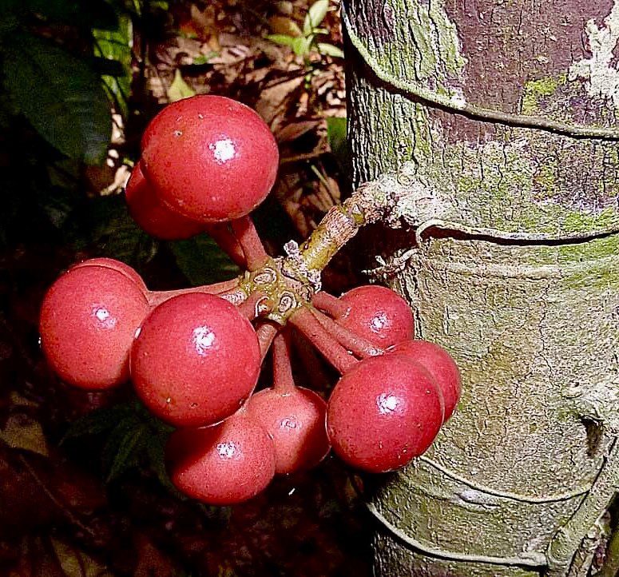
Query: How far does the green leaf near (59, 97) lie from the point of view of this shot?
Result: 40.7 cm
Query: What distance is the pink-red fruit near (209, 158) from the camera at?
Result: 18.8 cm
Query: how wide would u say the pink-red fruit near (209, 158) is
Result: 2.3 cm
